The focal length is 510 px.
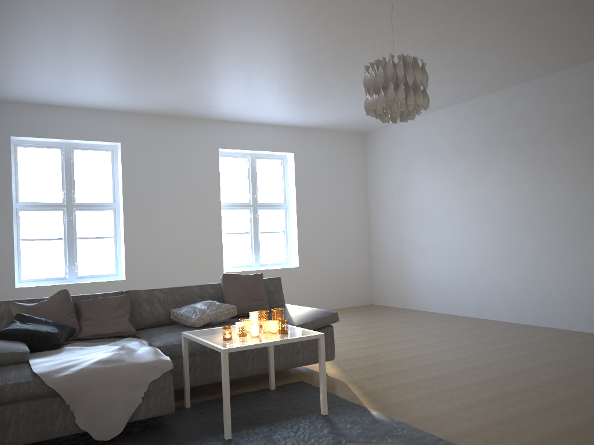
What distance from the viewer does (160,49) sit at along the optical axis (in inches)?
175

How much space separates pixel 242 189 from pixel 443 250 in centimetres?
298

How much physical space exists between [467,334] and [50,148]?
17.4 ft

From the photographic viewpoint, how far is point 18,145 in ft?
19.8

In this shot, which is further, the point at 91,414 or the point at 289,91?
the point at 289,91

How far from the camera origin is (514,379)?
12.4 feet

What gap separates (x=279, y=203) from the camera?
781 cm

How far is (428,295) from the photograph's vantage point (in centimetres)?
729

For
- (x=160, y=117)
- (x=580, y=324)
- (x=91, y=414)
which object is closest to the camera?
(x=91, y=414)

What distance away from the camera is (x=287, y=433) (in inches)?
113

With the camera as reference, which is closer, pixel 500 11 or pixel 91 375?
pixel 91 375

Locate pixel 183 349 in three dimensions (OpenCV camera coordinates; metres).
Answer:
(-0.76, 0.80, 3.44)

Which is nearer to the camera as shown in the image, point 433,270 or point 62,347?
point 62,347

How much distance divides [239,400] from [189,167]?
403cm

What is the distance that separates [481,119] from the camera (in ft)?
21.1

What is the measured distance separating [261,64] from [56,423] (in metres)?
3.55

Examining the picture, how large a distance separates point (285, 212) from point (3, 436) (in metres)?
5.58

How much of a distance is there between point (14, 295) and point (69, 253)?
78 centimetres

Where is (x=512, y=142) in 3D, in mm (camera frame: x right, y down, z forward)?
(2540, -1043, 6063)

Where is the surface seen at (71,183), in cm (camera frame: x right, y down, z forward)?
(-276, -57, 630)

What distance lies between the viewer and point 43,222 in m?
6.17

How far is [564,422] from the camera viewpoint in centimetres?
289

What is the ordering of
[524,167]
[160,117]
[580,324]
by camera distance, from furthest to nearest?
[160,117] → [524,167] → [580,324]
